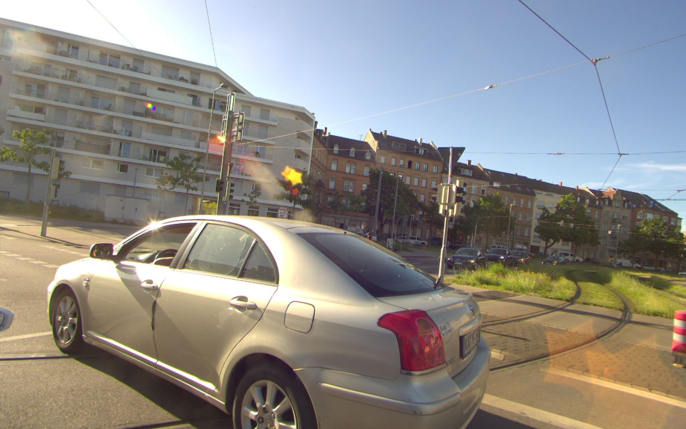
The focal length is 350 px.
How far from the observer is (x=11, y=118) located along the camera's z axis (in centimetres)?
4301

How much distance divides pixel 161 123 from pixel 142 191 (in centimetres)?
932

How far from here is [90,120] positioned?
46.4 metres

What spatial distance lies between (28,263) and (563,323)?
39.5 ft

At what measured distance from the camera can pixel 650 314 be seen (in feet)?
35.0

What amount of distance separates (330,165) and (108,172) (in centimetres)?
3776

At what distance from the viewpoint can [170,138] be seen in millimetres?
49140

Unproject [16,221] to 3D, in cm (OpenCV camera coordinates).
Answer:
(-1930, -14, 2078)

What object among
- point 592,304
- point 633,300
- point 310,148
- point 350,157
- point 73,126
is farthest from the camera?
point 350,157

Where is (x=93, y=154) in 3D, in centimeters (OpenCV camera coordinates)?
(-3246, -866, 4558)

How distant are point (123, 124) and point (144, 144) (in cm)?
381

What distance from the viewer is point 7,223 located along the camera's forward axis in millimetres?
19189

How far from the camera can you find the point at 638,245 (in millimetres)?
73342

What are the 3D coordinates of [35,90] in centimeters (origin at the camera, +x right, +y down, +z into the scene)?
(-3932, -1630, 4481)

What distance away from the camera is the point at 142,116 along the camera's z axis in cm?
4766

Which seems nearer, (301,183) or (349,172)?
(301,183)

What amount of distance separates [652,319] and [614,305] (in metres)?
1.80

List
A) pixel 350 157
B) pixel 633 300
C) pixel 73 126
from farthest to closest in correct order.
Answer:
pixel 350 157 > pixel 73 126 > pixel 633 300

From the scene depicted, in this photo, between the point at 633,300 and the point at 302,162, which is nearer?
the point at 633,300

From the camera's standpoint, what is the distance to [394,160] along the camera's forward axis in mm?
75457

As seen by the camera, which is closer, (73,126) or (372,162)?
(73,126)

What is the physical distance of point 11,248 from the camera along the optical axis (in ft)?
35.5

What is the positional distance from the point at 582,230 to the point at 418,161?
3347cm
